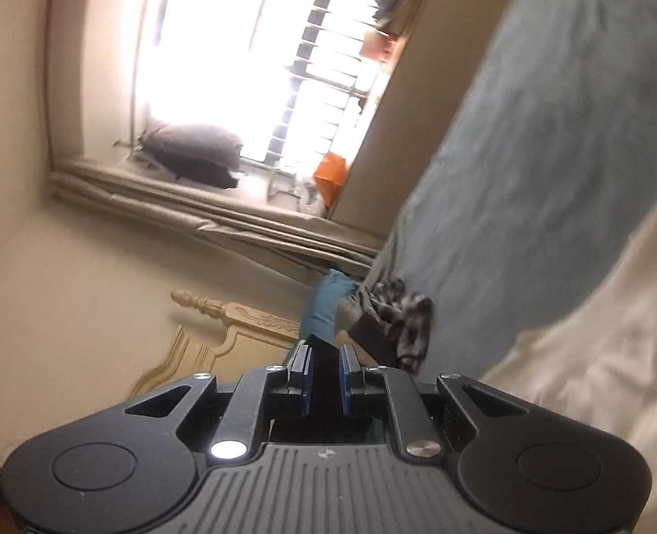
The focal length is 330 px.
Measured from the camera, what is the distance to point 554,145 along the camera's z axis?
1.127 ft

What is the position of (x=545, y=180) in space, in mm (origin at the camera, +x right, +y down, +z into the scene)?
(280, -113, 355)

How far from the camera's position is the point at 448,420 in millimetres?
77

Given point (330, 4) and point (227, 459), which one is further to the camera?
point (330, 4)

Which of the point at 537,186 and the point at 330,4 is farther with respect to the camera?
the point at 330,4

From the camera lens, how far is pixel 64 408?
1051 mm

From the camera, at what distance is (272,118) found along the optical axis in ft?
7.13

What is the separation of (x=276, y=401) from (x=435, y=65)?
1.49 m

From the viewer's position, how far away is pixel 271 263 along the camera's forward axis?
1756 mm

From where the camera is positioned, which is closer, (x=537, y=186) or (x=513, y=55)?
(x=537, y=186)

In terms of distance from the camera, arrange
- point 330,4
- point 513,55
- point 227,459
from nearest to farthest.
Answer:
point 227,459 → point 513,55 → point 330,4

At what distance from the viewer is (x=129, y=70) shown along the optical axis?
1.68 m

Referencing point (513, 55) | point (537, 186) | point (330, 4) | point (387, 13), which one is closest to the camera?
point (537, 186)

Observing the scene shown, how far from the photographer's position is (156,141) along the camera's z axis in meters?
1.85

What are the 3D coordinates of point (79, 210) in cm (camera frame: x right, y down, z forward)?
(-162.0, -38.3, 171.0)

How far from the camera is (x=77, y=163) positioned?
158.8cm

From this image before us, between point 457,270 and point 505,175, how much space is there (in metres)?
0.18

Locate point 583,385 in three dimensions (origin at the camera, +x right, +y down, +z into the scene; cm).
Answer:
(22.4, 10.2, 21.6)

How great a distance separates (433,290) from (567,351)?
36.4cm

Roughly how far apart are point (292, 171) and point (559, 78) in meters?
2.16

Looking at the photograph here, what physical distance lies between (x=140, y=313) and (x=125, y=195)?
2.463 feet

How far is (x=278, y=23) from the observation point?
1.70 meters

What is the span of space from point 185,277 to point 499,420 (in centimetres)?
182.1
